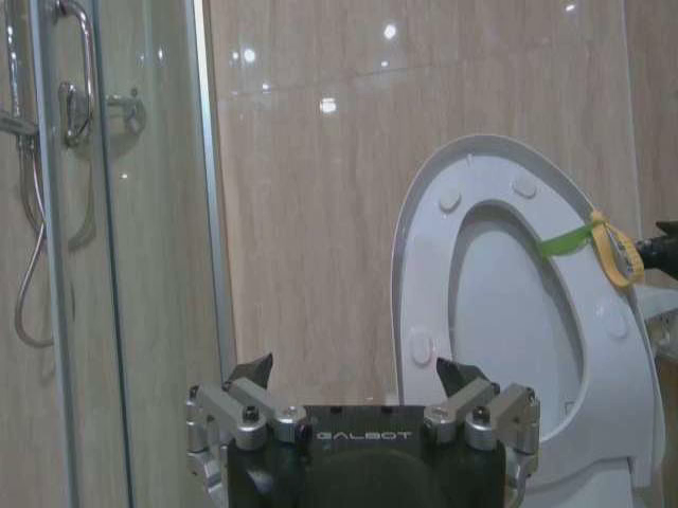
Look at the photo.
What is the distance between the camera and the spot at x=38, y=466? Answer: 86.8 centimeters
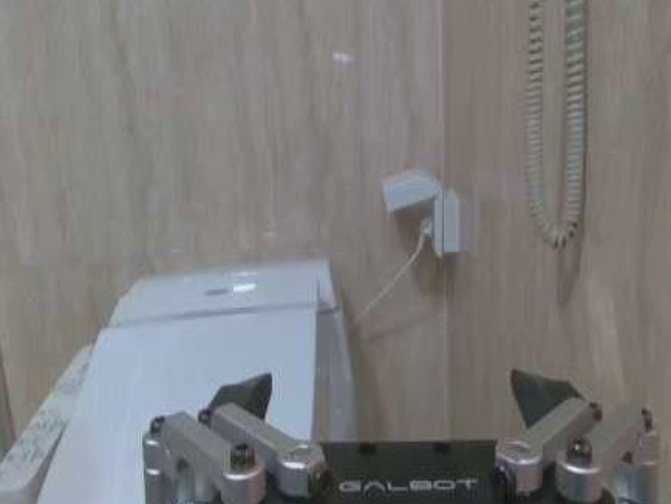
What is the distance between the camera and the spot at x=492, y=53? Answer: 71.0 centimeters
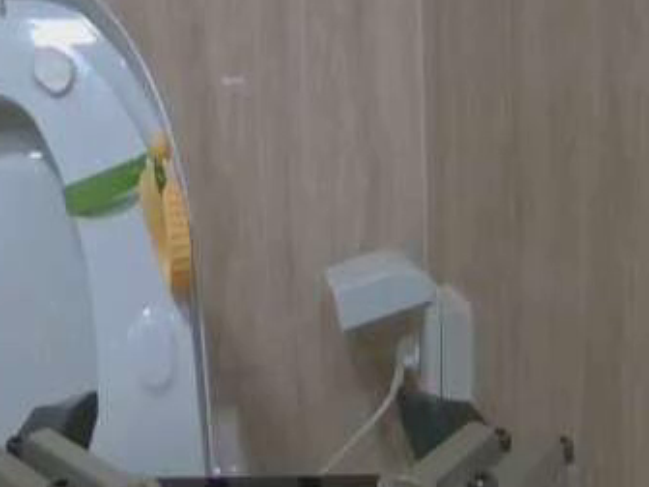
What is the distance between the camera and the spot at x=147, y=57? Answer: 77.1 centimeters
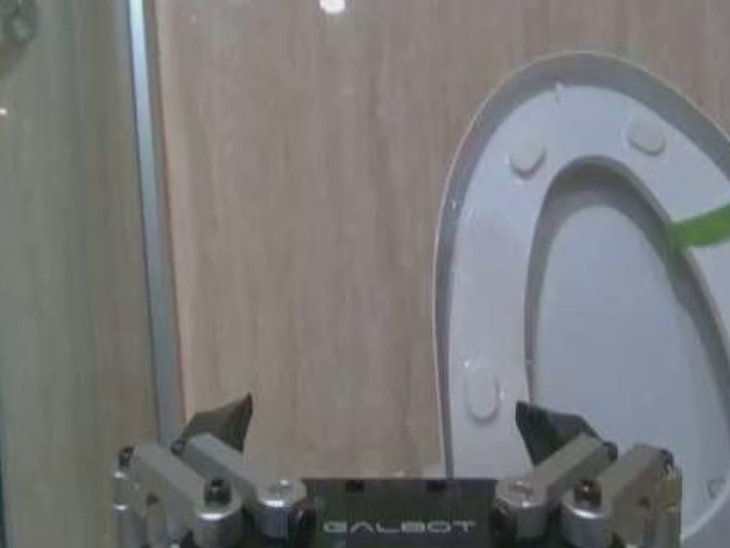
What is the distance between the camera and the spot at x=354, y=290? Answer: 85.9 centimeters
